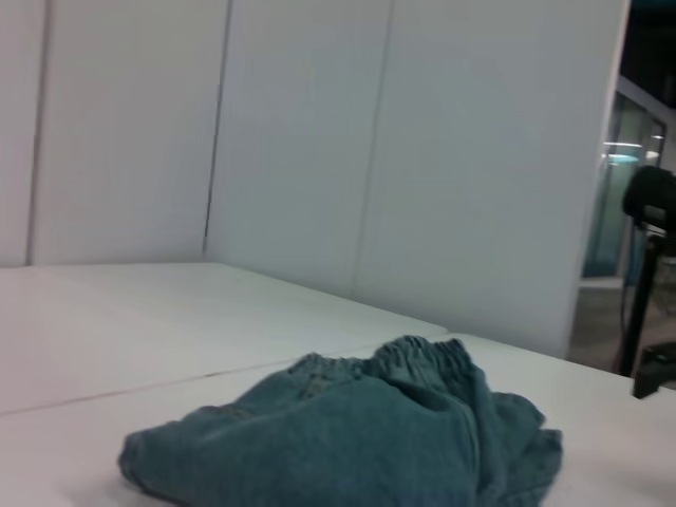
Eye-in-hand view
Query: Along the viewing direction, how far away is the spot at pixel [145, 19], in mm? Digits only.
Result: 1158
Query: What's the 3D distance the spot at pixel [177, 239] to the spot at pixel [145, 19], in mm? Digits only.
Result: 420
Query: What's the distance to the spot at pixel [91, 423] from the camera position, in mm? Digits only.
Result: 493
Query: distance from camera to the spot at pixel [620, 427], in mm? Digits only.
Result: 636
